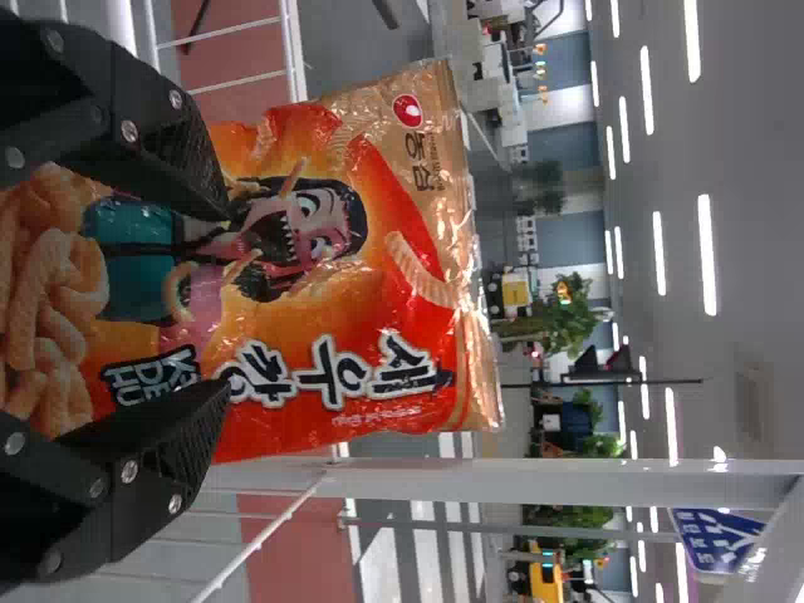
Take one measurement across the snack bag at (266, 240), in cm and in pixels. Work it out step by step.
Physical span ≈ 14.0 cm
Opposite edges: (249, 125), (297, 450)
Span in pixels = √((297 - 249)² + (450 - 125)²) = 329 px
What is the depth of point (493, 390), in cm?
23.1
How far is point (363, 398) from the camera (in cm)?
20.5
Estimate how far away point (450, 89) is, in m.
0.225
